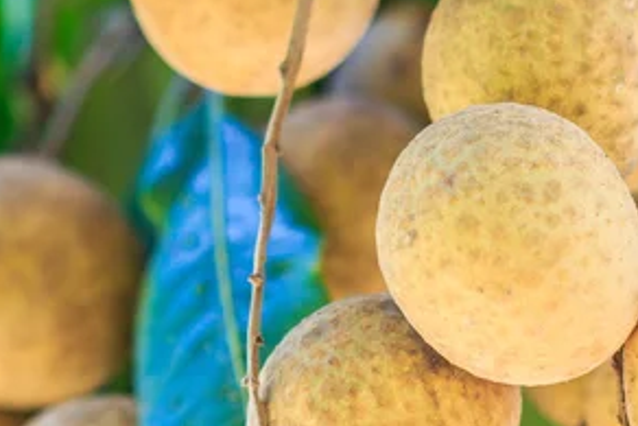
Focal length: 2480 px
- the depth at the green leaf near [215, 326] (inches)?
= 10.7
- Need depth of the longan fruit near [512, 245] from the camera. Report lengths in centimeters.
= 21.0
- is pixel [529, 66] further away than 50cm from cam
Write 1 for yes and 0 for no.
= 0
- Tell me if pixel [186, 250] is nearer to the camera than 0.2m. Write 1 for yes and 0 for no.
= 0
